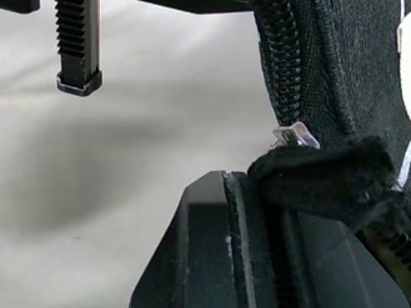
Operator: Is the point at (77, 87) or the point at (144, 300) the nearer one?
Robot: The point at (144, 300), it seems.
Operator: What depth would a depth sensor at the camera report for the point at (332, 16)? Report lengths in centimeters.
Robot: Somewhere near 7.6 centimetres.
Operator: Is the point at (363, 115) located more distant from the camera compared to the point at (406, 77)? Answer yes or no.
Robot: no
Operator: The point at (193, 265) — depth? Report lengths in centimeters.
Robot: The depth is 6.4 centimetres.
Operator: Using depth, how far is the point at (77, 87) from the point at (363, 115)? Report lengths in centimeters.
Robot: I'd say 10.6 centimetres.
Operator: Estimate the distance between the camera and the point at (336, 89). Report lengths in centimeters.
Robot: It's 7.5 centimetres away.
